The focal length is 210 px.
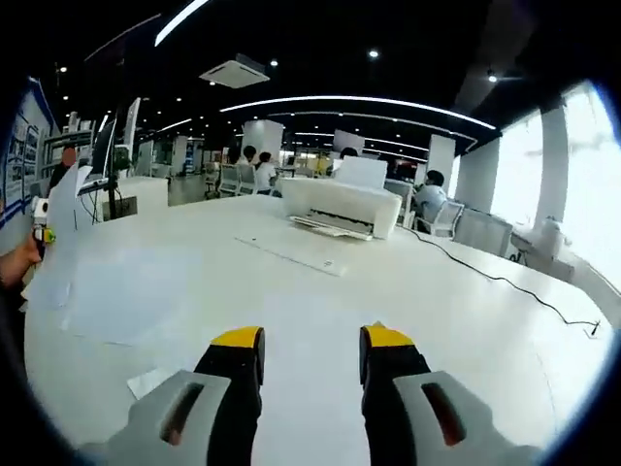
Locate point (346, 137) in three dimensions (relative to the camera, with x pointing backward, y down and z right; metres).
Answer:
(-2.927, -1.552, 0.560)

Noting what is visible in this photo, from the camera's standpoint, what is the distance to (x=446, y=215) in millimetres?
2060

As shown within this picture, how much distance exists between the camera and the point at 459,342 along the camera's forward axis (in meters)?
0.213

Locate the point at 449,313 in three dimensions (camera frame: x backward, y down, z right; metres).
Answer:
(-0.283, 0.138, 0.246)

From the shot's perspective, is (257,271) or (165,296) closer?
(165,296)

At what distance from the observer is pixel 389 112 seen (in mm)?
4133

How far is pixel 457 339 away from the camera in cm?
21.9

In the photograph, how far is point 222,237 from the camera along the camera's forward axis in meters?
0.485

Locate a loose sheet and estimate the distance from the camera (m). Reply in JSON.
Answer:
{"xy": [296, 250], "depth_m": 0.474}

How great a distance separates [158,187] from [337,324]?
2.201m

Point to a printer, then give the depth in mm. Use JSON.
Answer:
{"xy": [340, 206], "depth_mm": 689}

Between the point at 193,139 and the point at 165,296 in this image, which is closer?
the point at 165,296

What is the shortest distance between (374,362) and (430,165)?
587.2 cm

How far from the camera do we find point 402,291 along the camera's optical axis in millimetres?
349

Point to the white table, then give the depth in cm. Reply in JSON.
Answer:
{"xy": [466, 330], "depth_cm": 23.4}

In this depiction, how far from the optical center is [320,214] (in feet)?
2.475

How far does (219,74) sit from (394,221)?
3608 millimetres

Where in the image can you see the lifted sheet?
(68, 209)

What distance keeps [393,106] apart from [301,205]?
15.064 feet

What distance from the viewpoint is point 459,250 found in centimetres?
64.4

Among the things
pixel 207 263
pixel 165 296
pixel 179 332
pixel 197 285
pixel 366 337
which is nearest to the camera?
pixel 366 337
